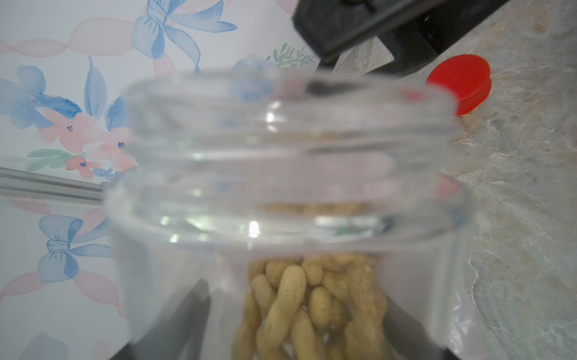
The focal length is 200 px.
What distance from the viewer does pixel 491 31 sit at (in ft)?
1.156

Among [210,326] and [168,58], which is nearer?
[210,326]

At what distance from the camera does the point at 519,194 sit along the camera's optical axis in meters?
0.296

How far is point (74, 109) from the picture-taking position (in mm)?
380

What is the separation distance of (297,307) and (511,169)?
0.415 metres

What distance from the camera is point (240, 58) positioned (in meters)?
0.455

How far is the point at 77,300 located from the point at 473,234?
66.5 cm

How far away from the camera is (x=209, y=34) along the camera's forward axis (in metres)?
0.400

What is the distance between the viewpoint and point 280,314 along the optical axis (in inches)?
2.78

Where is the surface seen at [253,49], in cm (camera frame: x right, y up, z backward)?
(-7.0, 28.2, -45.5)

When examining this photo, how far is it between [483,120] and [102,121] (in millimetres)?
709

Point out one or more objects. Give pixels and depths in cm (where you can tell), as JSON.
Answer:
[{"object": "moldy peanuts", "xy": [296, 303], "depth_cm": 7.5}, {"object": "wide clear jar", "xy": [281, 175]}]

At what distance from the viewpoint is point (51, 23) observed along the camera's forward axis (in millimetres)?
303

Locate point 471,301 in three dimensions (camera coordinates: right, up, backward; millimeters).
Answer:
(284, -168, -305)

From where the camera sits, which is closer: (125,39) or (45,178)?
(125,39)

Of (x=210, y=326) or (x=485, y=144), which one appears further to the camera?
(x=485, y=144)

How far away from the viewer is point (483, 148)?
0.329 metres

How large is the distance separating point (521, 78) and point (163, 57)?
2.026 ft
